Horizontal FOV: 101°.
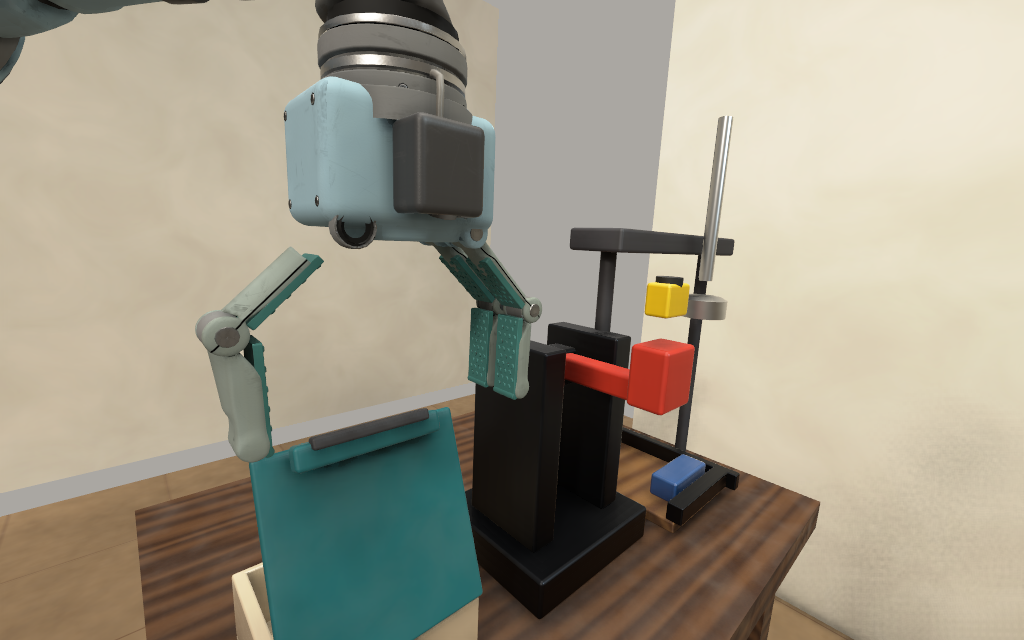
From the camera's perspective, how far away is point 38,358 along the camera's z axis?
1888 mm

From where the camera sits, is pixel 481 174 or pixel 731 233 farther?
pixel 731 233

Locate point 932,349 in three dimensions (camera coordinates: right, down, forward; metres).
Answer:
(1.142, 0.080, 1.160)

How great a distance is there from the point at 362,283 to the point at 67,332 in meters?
1.393

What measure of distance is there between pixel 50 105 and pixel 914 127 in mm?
3110

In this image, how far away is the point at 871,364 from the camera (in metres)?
1.258

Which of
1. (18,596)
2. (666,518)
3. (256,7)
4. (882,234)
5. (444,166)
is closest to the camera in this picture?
(444,166)

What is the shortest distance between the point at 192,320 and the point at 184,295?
135 mm

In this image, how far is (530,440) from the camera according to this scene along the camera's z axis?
1.314 ft

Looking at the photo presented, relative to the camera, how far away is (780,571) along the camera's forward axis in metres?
0.482

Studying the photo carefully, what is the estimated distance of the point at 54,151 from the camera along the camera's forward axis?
182.2cm

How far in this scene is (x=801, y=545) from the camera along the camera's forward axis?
54.7cm

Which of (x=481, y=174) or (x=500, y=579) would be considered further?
(x=500, y=579)

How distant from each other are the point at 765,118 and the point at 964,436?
1071 mm

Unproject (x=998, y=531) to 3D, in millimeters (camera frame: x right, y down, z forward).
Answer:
(1253, 545, 1101)

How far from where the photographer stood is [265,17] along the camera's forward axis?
2244 millimetres

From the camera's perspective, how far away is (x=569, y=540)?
435 millimetres

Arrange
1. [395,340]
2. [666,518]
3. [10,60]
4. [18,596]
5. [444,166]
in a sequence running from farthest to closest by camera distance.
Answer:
[395,340] > [18,596] > [666,518] > [10,60] > [444,166]

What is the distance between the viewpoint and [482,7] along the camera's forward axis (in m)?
3.109

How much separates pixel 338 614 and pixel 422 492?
84 millimetres

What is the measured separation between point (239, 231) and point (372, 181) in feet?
8.587

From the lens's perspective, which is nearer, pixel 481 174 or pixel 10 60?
pixel 481 174

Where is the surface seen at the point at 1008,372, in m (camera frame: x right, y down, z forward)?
(1.236, 0.131, 1.064)
